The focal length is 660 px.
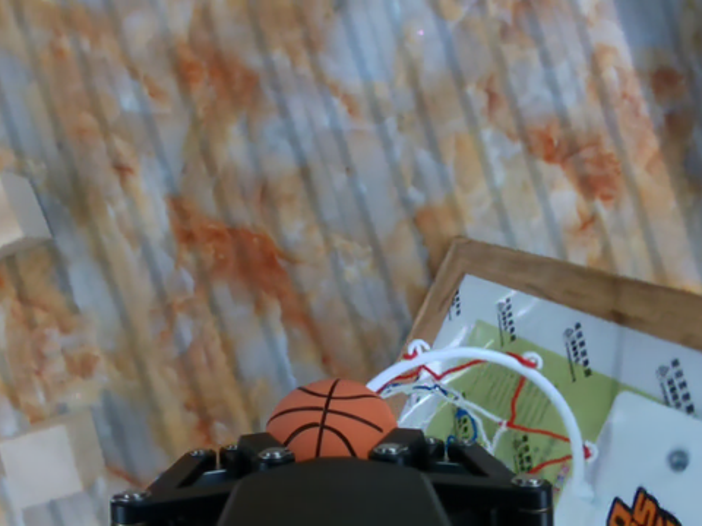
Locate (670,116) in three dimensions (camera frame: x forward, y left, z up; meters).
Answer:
(0.620, -0.294, 0.135)

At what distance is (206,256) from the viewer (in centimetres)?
61.0

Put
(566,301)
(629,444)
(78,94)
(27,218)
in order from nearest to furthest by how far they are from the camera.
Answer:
(629,444) < (566,301) < (27,218) < (78,94)

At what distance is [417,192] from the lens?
0.61 m

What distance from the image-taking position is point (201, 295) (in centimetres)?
61.1

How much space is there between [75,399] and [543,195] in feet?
1.55

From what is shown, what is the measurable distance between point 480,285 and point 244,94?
0.28 m

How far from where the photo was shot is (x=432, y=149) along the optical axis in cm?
61.4

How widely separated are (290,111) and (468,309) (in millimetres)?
242

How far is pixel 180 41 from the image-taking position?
606 mm

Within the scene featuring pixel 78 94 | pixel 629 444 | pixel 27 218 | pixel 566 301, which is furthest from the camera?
pixel 78 94

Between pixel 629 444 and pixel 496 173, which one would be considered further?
pixel 496 173

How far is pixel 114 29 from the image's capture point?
0.60 m

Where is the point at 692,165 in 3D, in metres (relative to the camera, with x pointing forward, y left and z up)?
(0.622, -0.316, 0.090)

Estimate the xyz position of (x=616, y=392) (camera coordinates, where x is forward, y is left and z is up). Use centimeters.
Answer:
(39.8, -15.8, -7.7)

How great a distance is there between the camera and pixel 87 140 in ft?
1.99

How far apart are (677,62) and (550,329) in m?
0.32

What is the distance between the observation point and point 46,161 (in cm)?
60.4

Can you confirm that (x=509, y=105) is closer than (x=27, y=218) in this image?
No

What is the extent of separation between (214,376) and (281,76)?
0.28m

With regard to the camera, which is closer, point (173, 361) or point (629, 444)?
point (629, 444)

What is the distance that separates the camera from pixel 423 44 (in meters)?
0.61

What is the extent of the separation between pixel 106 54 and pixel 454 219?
0.35 metres
